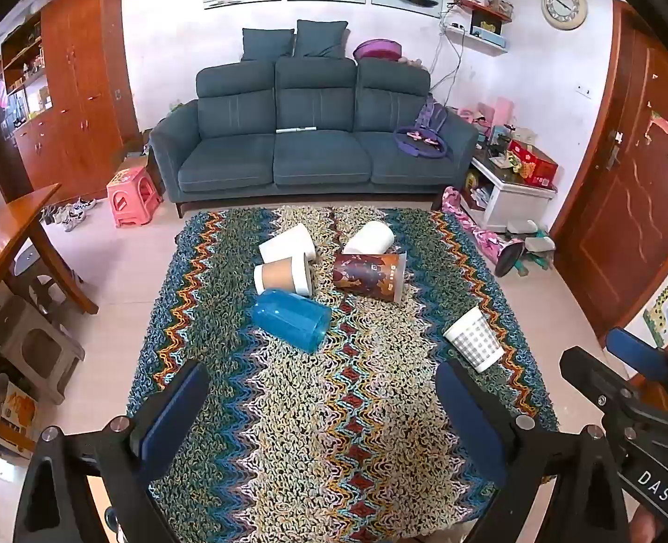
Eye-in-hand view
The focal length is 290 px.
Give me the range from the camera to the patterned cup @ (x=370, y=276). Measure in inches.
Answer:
about 17.3 in
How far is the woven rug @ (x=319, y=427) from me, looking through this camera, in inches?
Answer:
about 12.8 in
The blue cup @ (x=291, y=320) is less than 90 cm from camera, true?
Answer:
yes
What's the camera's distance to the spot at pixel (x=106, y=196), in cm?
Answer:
about 191.7 cm
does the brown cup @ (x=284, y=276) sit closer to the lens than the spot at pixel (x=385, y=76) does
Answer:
yes
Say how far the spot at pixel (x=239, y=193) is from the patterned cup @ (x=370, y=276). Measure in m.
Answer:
about 1.383 m
